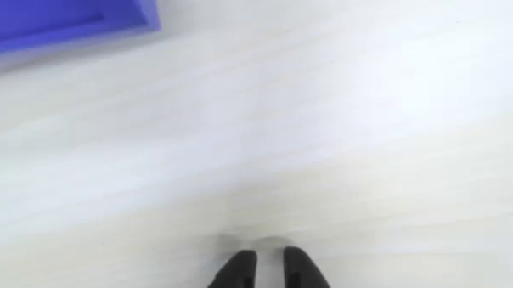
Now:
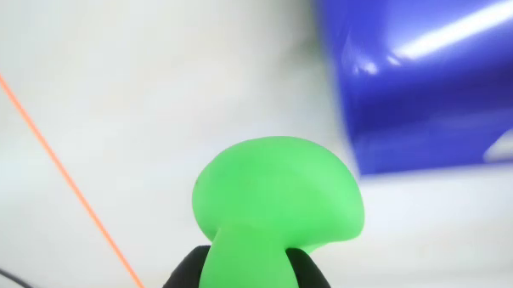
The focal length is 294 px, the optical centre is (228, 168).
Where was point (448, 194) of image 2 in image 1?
[124, 179]
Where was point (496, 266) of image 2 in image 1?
[177, 284]
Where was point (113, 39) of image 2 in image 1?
out of view
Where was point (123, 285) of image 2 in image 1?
out of view
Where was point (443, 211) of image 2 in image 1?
[118, 203]
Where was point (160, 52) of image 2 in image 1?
out of view
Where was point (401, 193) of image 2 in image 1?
[76, 175]
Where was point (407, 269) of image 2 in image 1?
[80, 284]
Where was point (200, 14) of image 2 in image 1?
out of view
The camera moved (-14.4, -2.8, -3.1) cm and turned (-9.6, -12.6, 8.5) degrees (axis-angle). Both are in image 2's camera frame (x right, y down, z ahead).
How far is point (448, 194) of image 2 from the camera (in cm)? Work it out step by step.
Same point in image 1: (124, 179)
Lens distortion: small
Corrected for the turn = (124, 179) rotated by (9.6, 12.6, -8.5) degrees = (191, 140)
Disparity in x = 191 - 448 = -257 px
Pixels from centre = 191 - 228 = -37 px
Depth = (focal length * move right - pixels from centre * move ahead) / disparity = (294 * (-14.4) - (-37) * (-3.1)) / (-257) = (-4233.6 - 114.7) / (-257) = -4348.3 / (-257) = 16.9 cm
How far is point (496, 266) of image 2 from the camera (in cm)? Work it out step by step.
Same point in image 1: (177, 284)
Lens distortion: small
Corrected for the turn = (177, 284) rotated by (9.6, 12.6, -8.5) degrees = (256, 231)
Disparity in x = 256 - 496 = -240 px
Pixels from centre = 256 - 228 = 28 px
Depth = (focal length * move right - pixels from centre * move ahead) / disparity = (294 * (-14.4) - 28 * (-3.1)) / (-240) = (-4233.6 - (-86.8)) / (-240) = -4146.8 / (-240) = 17.3 cm
